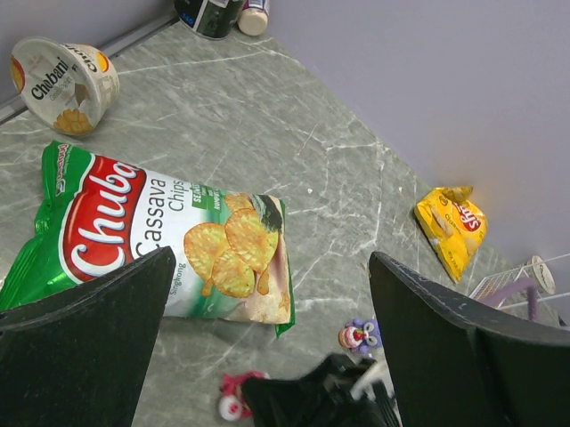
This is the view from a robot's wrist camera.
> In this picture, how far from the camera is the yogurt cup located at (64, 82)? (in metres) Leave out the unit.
0.340
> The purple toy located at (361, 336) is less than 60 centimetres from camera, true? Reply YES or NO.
YES
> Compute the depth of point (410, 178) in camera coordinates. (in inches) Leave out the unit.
29.7
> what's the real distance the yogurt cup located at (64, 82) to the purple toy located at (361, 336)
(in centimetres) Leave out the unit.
44.3
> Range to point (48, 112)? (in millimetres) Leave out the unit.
358
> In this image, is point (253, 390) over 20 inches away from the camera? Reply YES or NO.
NO
